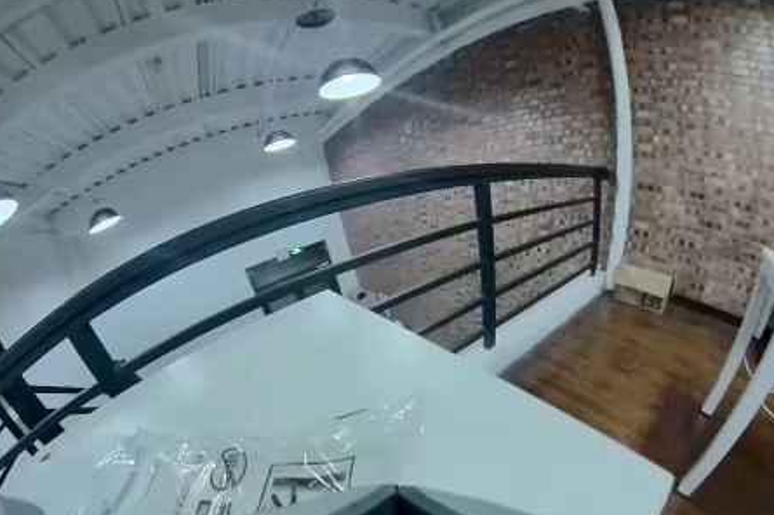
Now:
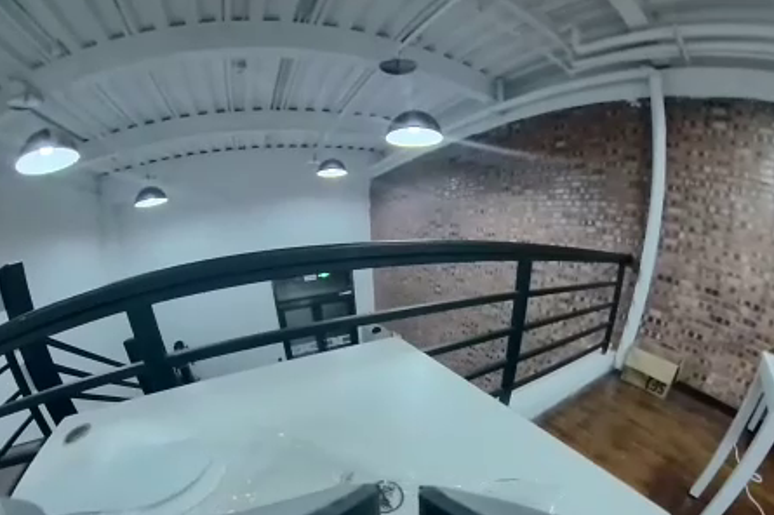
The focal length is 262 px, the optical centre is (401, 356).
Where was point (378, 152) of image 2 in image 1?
[324, 113]
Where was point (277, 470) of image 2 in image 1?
[167, 458]
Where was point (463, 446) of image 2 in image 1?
[359, 400]
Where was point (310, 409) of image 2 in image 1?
[214, 388]
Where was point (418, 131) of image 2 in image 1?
[352, 78]
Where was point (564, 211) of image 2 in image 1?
[527, 132]
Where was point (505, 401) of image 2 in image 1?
[489, 341]
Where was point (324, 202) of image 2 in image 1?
[279, 176]
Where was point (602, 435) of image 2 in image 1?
[601, 360]
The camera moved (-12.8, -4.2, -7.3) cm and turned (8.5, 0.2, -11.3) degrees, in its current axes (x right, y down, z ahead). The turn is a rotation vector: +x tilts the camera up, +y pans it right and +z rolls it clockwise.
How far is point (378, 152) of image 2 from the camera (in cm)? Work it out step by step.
In image 1: (324, 113)
Lens distortion: too large to triangulate
Depth ≈ 487.7 cm
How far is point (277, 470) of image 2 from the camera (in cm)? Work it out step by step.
In image 1: (167, 458)
Lens distortion: too large to triangulate
Depth ≈ 27.4 cm
